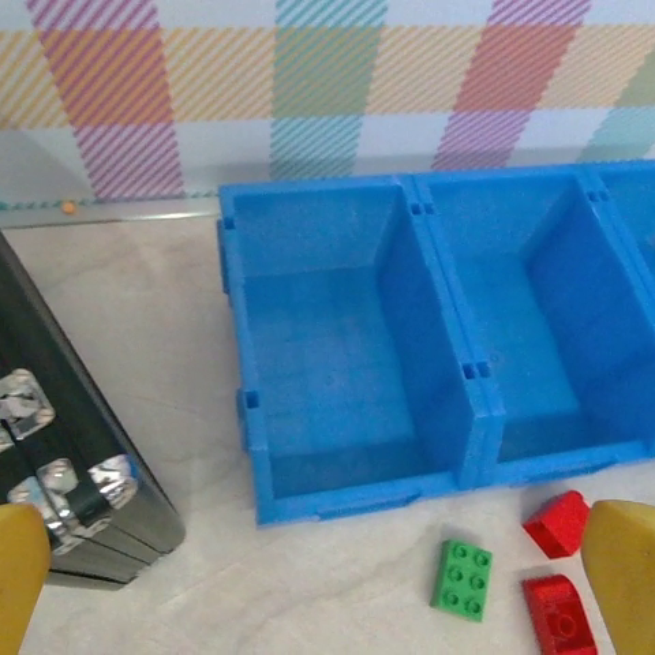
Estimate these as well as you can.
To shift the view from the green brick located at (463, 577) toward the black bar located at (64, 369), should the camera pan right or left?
left
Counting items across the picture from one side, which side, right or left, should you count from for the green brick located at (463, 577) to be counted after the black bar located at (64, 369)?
left
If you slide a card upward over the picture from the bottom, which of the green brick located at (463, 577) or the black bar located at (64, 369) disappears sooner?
the green brick
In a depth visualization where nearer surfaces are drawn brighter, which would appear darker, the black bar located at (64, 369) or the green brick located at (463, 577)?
the green brick
